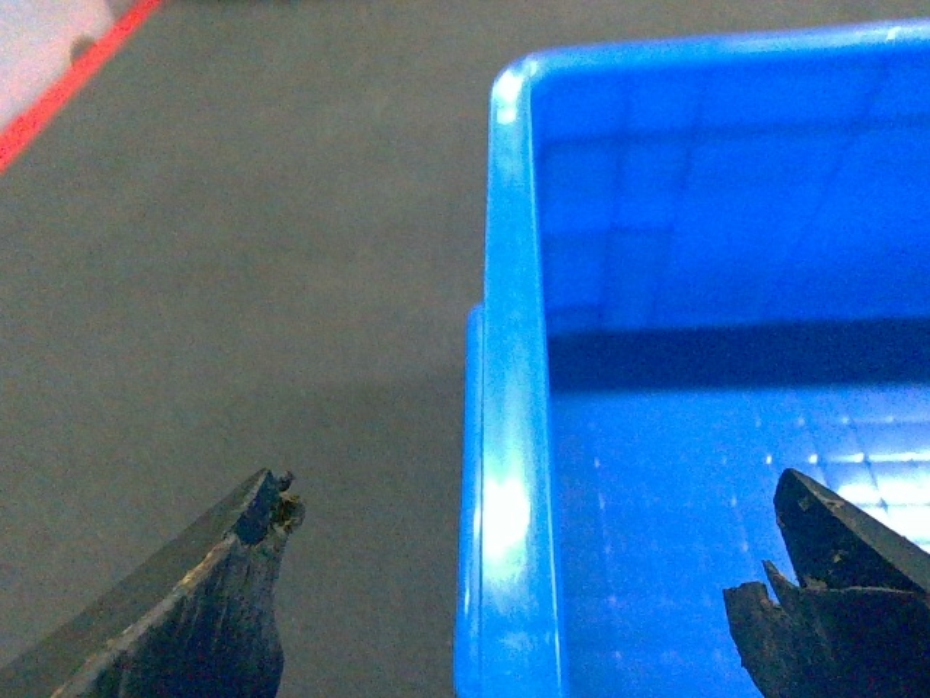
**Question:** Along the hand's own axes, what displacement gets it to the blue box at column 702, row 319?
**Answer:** 121 millimeters to the right, 81 millimeters down and 227 millimeters forward

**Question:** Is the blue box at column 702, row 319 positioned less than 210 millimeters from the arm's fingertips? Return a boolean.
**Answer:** False

